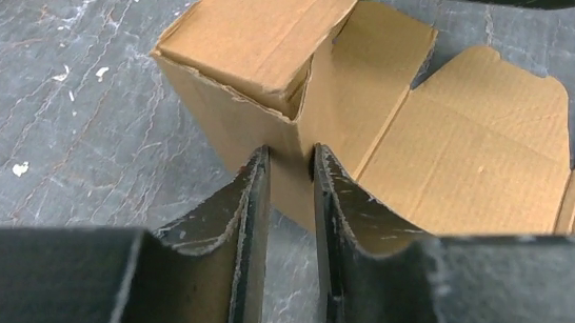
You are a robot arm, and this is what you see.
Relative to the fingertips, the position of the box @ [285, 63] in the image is higher.
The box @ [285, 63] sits 4 cm from the gripper's fingertips.
